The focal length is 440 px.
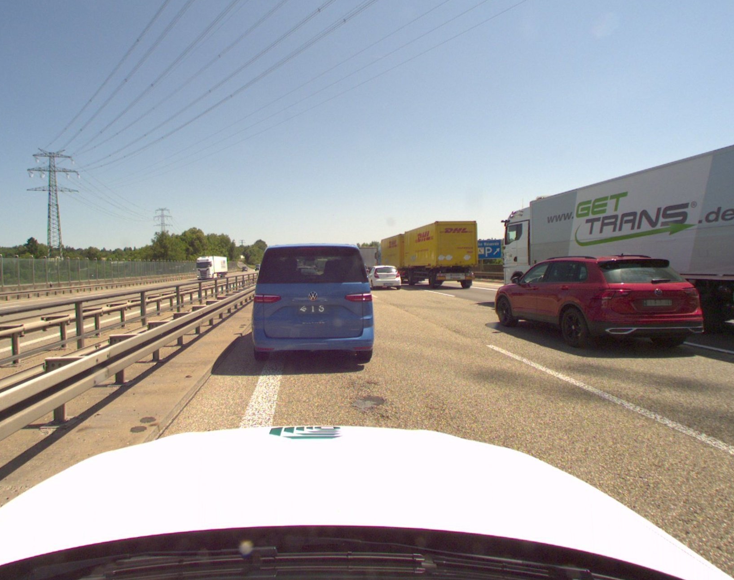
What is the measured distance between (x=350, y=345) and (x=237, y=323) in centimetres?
533

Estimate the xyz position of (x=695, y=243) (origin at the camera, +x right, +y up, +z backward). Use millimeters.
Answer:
(6524, 976, -9992)

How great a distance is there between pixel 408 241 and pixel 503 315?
2223cm

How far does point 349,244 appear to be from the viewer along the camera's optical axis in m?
6.82

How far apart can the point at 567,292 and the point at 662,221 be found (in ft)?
12.2

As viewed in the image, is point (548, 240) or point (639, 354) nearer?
point (639, 354)

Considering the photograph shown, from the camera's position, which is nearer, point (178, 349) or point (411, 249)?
point (178, 349)

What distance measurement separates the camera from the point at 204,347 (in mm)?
7533

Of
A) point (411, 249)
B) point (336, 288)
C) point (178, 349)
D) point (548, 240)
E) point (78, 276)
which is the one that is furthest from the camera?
point (78, 276)

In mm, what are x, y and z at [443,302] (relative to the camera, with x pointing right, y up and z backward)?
(2813, -463, -17724)

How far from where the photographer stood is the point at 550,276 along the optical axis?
9.55m

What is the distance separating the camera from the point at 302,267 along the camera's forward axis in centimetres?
630

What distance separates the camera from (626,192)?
11743 mm

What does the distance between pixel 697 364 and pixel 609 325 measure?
1136 millimetres

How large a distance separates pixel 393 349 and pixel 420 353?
0.53 m

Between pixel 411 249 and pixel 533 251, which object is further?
pixel 411 249

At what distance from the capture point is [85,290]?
4297cm

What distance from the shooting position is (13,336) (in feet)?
19.6

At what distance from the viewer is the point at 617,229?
1202 centimetres

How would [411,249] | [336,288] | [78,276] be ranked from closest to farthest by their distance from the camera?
[336,288] → [411,249] → [78,276]

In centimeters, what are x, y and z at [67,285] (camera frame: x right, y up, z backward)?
(-3006, 29, -3948)

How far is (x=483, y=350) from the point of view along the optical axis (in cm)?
805

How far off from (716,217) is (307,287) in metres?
8.32
